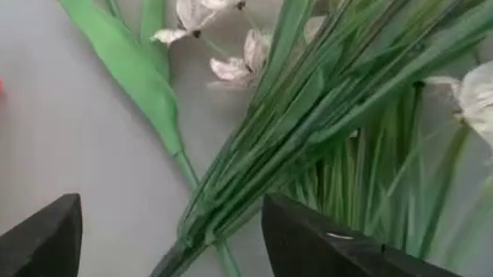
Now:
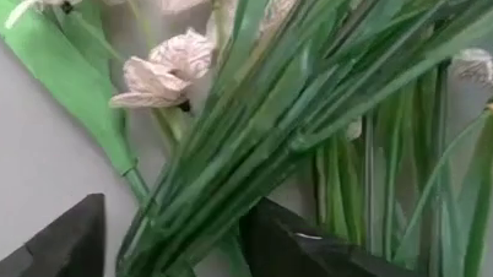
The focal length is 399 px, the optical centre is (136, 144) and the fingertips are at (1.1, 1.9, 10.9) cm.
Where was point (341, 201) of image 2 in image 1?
[341, 180]
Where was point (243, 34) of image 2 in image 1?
[277, 57]
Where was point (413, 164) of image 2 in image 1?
[394, 156]
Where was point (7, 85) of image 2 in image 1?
[83, 88]
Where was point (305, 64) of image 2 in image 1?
[321, 80]
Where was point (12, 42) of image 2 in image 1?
[98, 47]
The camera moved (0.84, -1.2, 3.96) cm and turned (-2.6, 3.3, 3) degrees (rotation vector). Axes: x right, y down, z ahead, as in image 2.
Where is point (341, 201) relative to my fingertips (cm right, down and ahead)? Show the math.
Match in image 1: (341, 180)
Lens distortion: small
With the camera's turn undone = (341, 180) rotated by (2.6, -3.3, -3) degrees = (313, 151)
Disparity in y = 151 - 201 = -50 px
Pixels from centre = 151 - 144 = 7 px
Depth = (focal length * move down - pixels from centre * move ahead) / disparity = (399 * (-1.2) - 7 * 3.96) / (-50) = (-478.8 - 27.72) / (-50) = -506.52 / (-50) = 10.1 cm
Right of the camera = (x - centre x) * depth / focal length = (341 - 136) * 10.1 / 399 = 5.2 cm
Down from the camera = (y - centre y) * depth / focal length = (201 - 144) * 10.1 / 399 = 1.4 cm
From the fingertips = (right, down, depth) - fingertips = (5.2, 1.4, 10.1) - (1.1, 1.9, 10.9) = (4.1, -0.5, -0.8) cm
Is that point where the fingertips would close? maybe
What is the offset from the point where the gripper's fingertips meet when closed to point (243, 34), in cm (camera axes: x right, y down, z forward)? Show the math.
Match in image 1: (277, 57)
Lens distortion: small
With the camera's turn undone = (277, 57) rotated by (2.6, -3.3, -3) degrees = (248, 33)
Disparity in x = 248 - 243 = 5 px, too small to triangulate
Depth by eye ~ 10.5 cm
Right of the camera = (x - centre x) * depth / focal length = (243 - 136) * 10.5 / 399 = 2.8 cm
Down from the camera = (y - centre y) * depth / focal length = (34 - 144) * 10.5 / 399 = -2.9 cm
From the fingertips = (right, down, depth) - fingertips = (2.8, -2.9, 10.5) - (1.1, 1.9, 10.9) = (1.7, -4.8, -0.4) cm
Is that point where the fingertips would close? no
